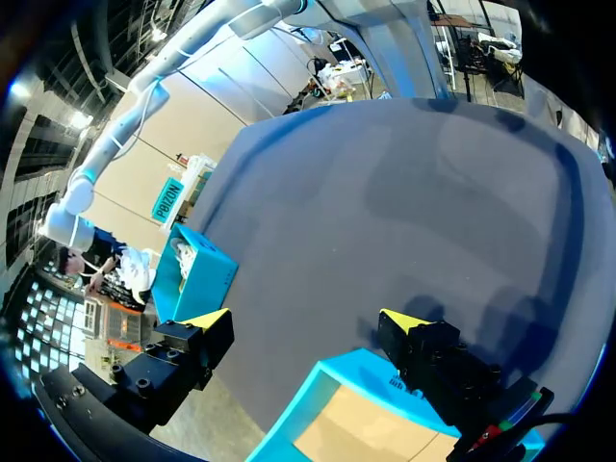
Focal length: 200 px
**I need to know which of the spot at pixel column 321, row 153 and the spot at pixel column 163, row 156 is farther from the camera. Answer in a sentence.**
Of the spot at pixel column 321, row 153 and the spot at pixel column 163, row 156, the camera is farther from the spot at pixel column 163, row 156.

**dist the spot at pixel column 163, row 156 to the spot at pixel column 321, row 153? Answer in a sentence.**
The distance separating the spot at pixel column 163, row 156 and the spot at pixel column 321, row 153 is roughly 2082 mm.

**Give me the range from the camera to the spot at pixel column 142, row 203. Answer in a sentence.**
The scene depth at the spot at pixel column 142, row 203 is 1780 mm.

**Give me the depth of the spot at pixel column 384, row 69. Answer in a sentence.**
The distance between the lens and the spot at pixel column 384, row 69 is 622 mm.

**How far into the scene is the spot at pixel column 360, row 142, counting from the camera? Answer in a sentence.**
The depth of the spot at pixel column 360, row 142 is 481 mm.

